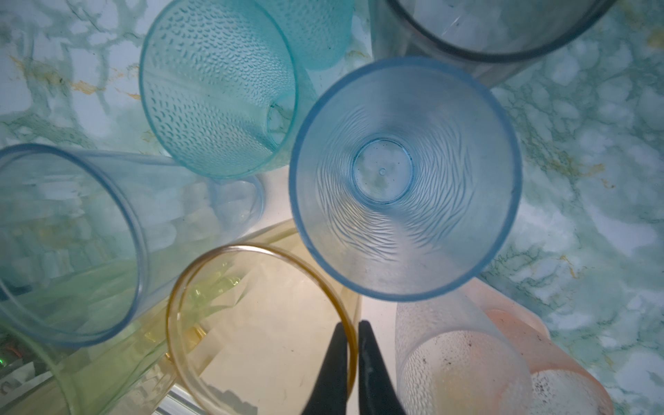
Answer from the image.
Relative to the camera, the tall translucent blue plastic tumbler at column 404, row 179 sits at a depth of twenty-two centimetres.
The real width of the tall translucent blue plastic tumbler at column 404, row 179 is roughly eight centimetres.
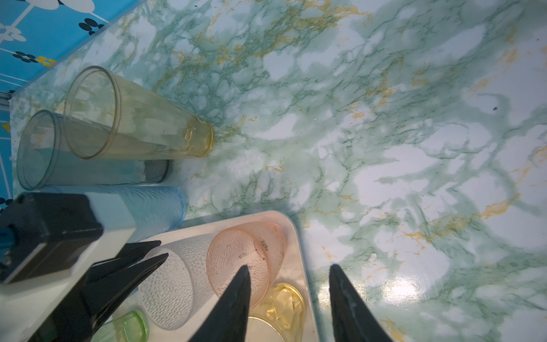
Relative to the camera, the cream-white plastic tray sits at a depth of twenty-five centimetres.
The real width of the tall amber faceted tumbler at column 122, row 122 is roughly eight centimetres.
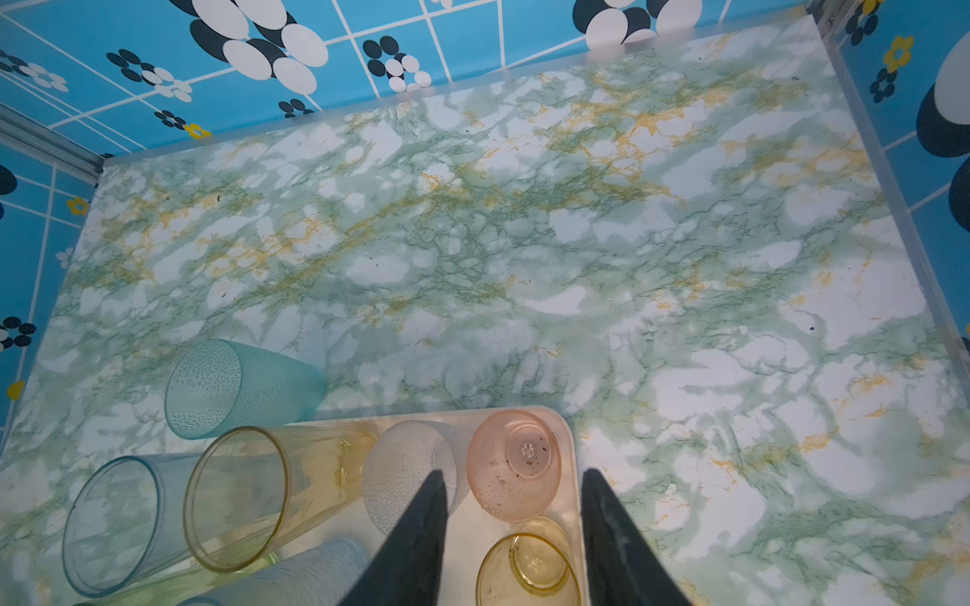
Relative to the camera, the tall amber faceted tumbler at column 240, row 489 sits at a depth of twenty-six centimetres.
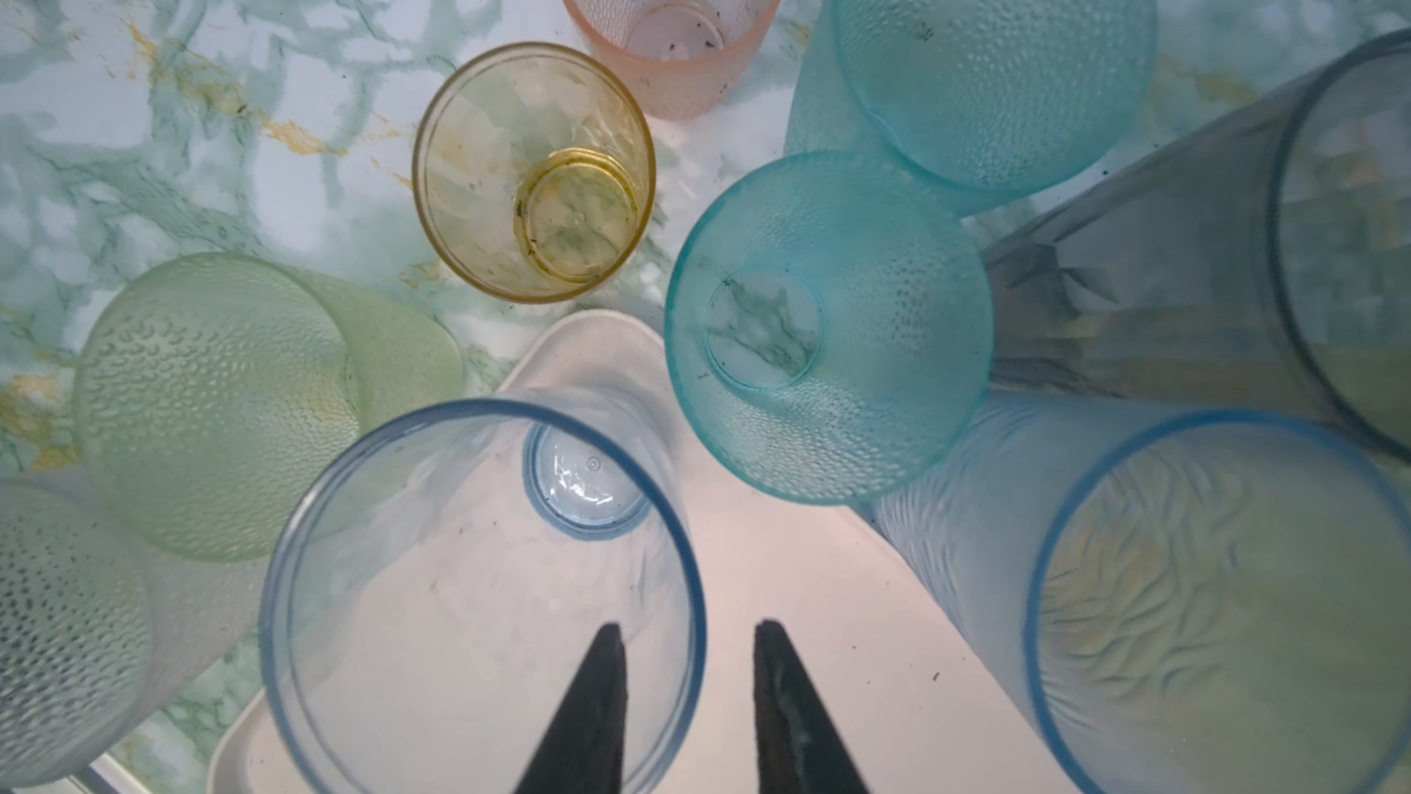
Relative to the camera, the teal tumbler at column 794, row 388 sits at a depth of twenty-four centimetres.
